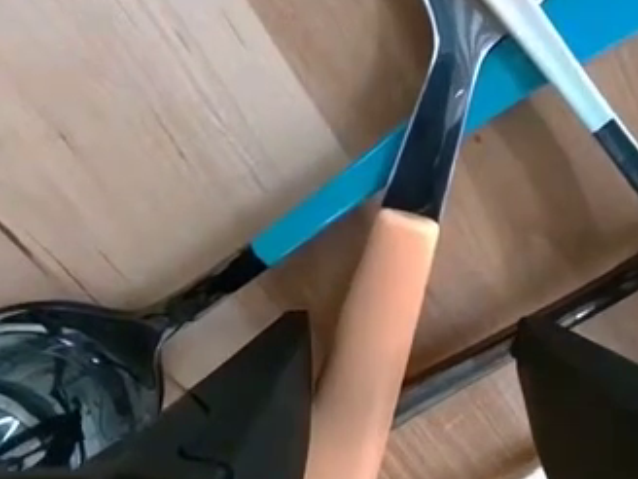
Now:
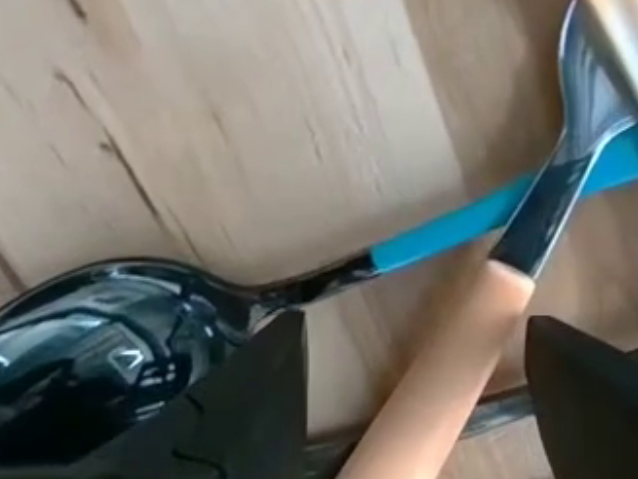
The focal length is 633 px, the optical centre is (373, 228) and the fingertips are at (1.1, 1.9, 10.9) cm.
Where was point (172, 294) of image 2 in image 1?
[40, 335]
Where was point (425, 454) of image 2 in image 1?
[367, 440]
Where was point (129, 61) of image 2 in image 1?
out of view
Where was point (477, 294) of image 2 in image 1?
[379, 250]
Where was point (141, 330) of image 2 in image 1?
[16, 390]
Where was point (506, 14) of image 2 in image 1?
out of view
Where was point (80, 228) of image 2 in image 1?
out of view
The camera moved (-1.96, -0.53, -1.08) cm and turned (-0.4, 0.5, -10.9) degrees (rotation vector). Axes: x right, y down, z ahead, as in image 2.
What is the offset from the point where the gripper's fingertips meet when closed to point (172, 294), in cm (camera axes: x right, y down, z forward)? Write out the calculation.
In image 1: (40, 335)
Lens distortion: small
Without the rotation = (40, 335) rotated by (0.4, -0.5, 10.9) degrees = (19, 265)
Shift in x = 19 − 172 = -153 px
Pixels from centre = 19 − 373 = -354 px
Depth = (focal length × move right − pixels from centre × move ahead) / shift = (633 × (-1.96) − (-354) × (-1.08)) / (-153) = (-1240.68 − 382.32) / (-153) = -1623 / (-153) = 10.6 cm
Right of the camera = (x − centre x) × depth / focal length = (172 − 373) × 10.6 / 633 = -3.4 cm
Down from the camera = (y − centre y) × depth / focal length = (294 − 228) × 10.6 / 633 = 1.1 cm
Offset = (right, down, depth) − fingertips = (-3.4, 1.1, 10.6) − (1.1, 1.9, 10.9) = (-4.5, -0.8, -0.3) cm
Between the fingers? maybe
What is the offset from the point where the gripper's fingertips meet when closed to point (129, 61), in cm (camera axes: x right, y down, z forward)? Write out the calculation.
In image 1: out of view, so can't triangulate
Depth by eye ≈ 10.9 cm
Right of the camera = (x − centre x) × depth / focal length = (129 − 373) × 10.9 / 633 = -4.2 cm
Down from the camera = (y − centre y) × depth / focal length = (61 − 228) × 10.9 / 633 = -2.9 cm
Offset = (right, down, depth) − fingertips = (-4.2, -2.9, 10.9) − (1.1, 1.9, 10.9) = (-5.3, -4.8, 0.0) cm
Between the fingers? no
